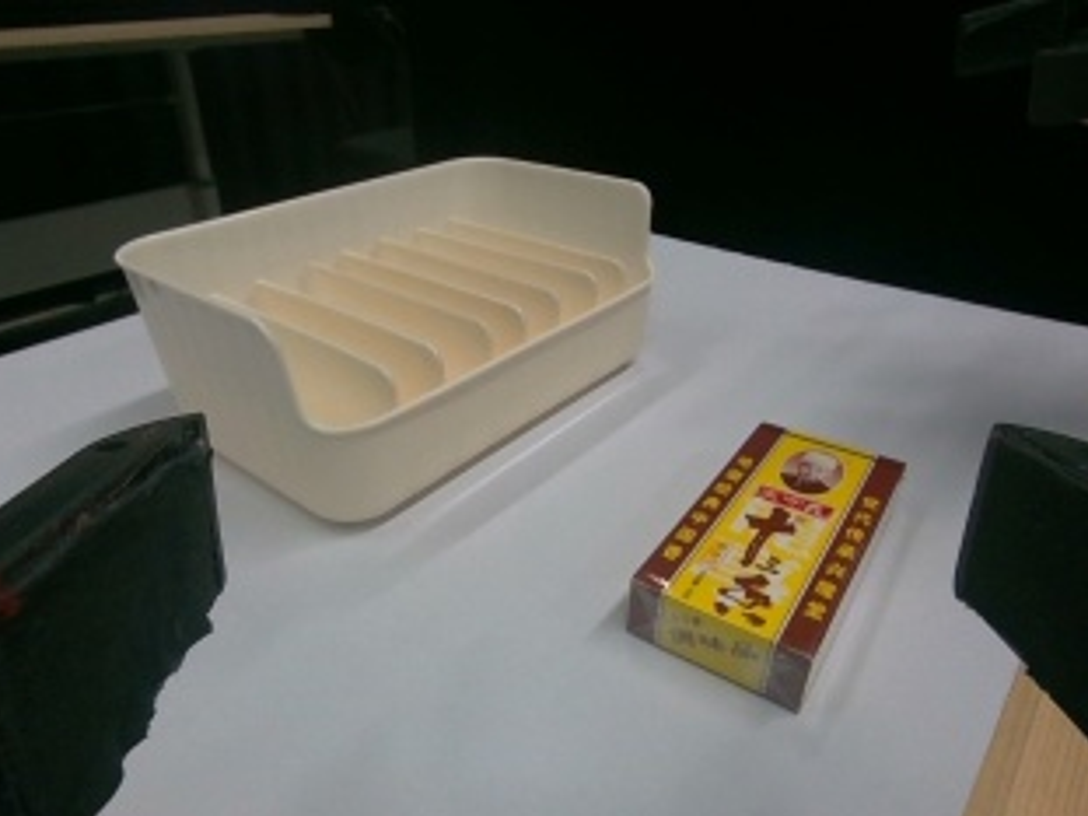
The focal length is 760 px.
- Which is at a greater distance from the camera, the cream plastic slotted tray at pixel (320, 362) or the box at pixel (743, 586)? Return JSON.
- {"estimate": "cream plastic slotted tray"}
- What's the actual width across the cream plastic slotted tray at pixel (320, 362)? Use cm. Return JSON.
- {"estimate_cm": 24.2}
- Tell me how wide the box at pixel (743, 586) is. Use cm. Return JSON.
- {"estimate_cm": 5.6}
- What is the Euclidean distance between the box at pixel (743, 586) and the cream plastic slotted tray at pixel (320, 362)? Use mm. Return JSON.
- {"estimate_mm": 184}
